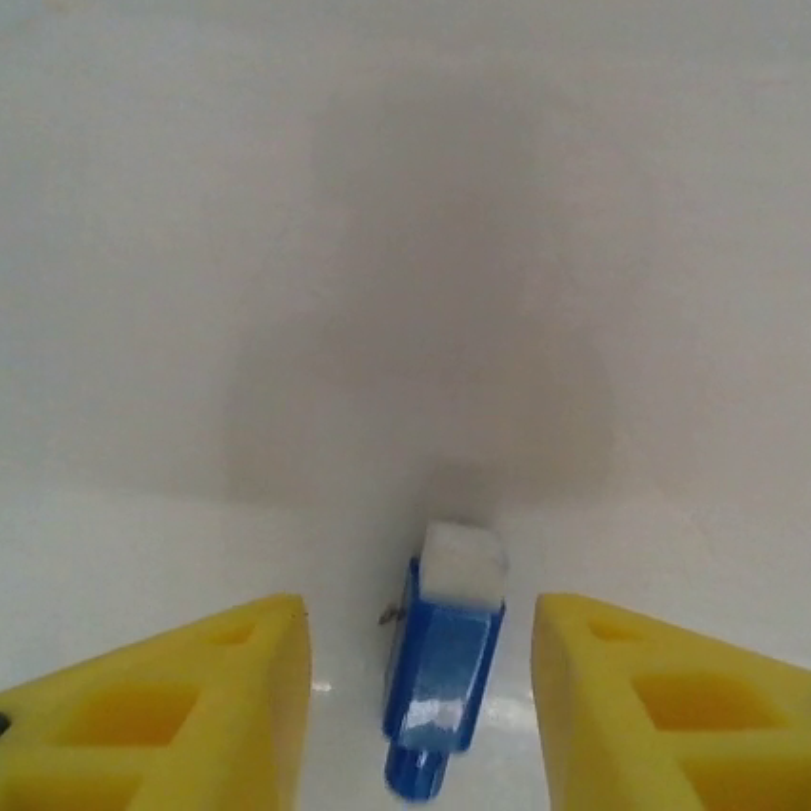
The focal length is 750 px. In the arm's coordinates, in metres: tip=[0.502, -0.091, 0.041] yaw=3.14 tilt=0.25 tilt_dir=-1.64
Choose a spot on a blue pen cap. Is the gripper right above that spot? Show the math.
Blue pen cap: at (442, 659)
Spot straight below the gripper: (420, 608)
Error right in the picture ~ 0.003 m
Error up in the picture ~ -0.007 m
Picture right, in the arm's axes = (cos(yaw), sin(yaw)) = (cos(3.14), sin(3.14)) = (-1.000, 0.002)
Picture up, in the arm's axes = (-sin(yaw), cos(yaw)) = (-0.002, -1.000)
Move = error right * picture right + error up * picture up = 0.003 * (-1.000, 0.002) + (-0.007) * (-0.002, -1.000) = (-0.003, 0.007) m
Target = tip + move = (0.502, -0.091) + (-0.003, 0.007) = (0.499, -0.084) m
Distance to move = sqrt((-0.003)**2 + 0.007**2) = 0.008 m
Lined up (within 0.02 m)? 0.008 < 0.02, so yes
